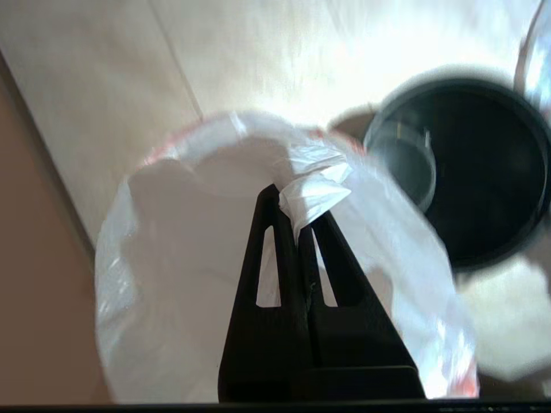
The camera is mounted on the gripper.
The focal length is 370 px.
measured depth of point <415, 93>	41 centimeters
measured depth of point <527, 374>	64 centimeters
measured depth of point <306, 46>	61 centimeters
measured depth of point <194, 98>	59 centimeters
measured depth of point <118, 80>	57 centimeters
